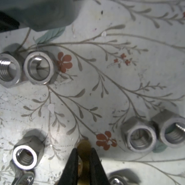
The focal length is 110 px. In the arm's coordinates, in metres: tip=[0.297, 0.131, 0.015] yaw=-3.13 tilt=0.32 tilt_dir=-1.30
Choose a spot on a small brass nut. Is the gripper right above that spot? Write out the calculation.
Small brass nut: at (83, 146)
Where the gripper would land: (83, 151)
Offset right in the image ≈ 0.000 m
Offset up in the image ≈ 0.004 m
Image right, in the arm's axes = (cos(yaw), sin(yaw)) = (cos(-3.13), sin(-3.13)) = (-1.000, -0.012)
Image up, in the arm's axes = (-sin(yaw), cos(yaw)) = (0.012, -1.000)
Move = offset right * image right + offset up * image up = 0.000 * (-1.000, -0.012) + 0.004 * (0.012, -1.000) = (0.000, -0.004) m
New position = tip + move = (0.297, 0.131) + (0.000, -0.004) = (0.297, 0.127) m
Distance to move = sqrt(0.000^2 + (-0.004)^2) = 0.004 m
Lined up (within 0.02 m)? 0.004 < 0.02, so yes
